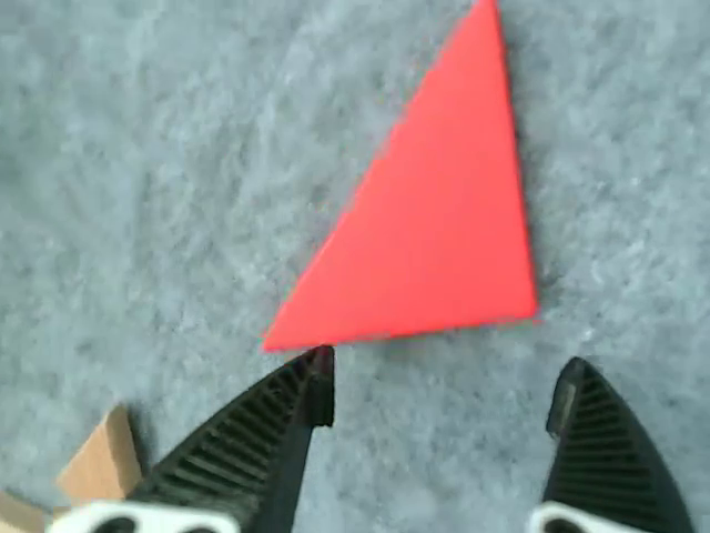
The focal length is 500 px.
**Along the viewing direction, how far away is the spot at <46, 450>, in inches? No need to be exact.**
6 in

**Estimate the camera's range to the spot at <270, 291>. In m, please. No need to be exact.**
0.13 m

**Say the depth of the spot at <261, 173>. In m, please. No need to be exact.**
0.12 m

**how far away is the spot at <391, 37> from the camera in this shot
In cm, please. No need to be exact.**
11 cm

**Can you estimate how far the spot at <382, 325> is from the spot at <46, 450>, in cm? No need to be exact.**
12 cm

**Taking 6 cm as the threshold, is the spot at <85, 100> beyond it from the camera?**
yes

